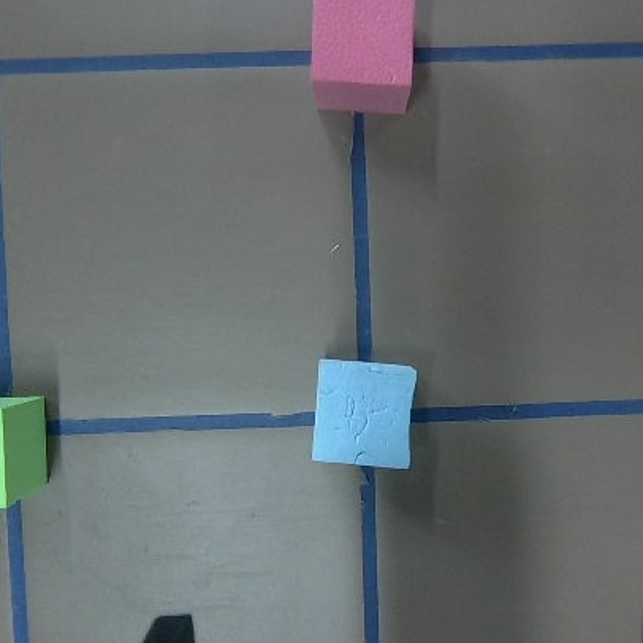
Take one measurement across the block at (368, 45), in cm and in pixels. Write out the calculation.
Physical size ~ 6.1 cm
Opposite edges: (313, 43), (413, 48)
Size in pixels = sqrt((413 - 313)**2 + (48 - 43)**2) = 100 px
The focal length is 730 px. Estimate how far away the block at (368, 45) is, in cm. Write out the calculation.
Distance from the camera = focal length * physical size / size in pixels = 730 * 6.1 / 100 = 44.5 cm
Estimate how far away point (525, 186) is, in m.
0.495
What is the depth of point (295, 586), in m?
0.509
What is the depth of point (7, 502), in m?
0.455
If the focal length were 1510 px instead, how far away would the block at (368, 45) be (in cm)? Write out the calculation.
Distance from the camera = focal length * physical size / size in pixels = 1510 * 6.1 / 100 = 92.1 cm
